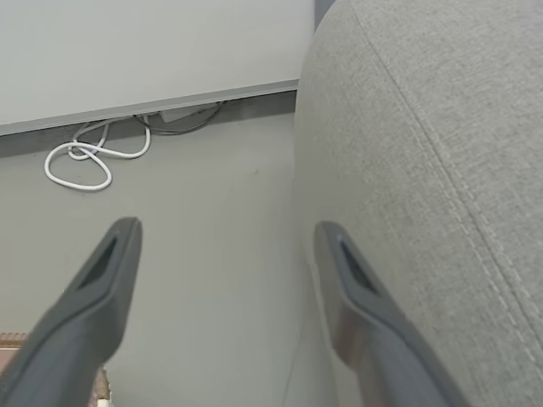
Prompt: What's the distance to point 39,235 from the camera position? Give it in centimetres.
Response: 62.9 cm

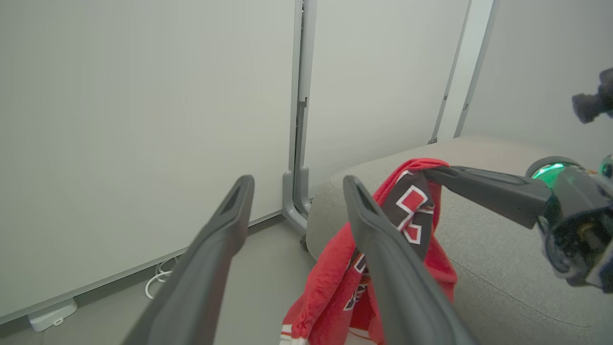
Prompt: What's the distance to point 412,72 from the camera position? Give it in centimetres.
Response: 112.1 cm

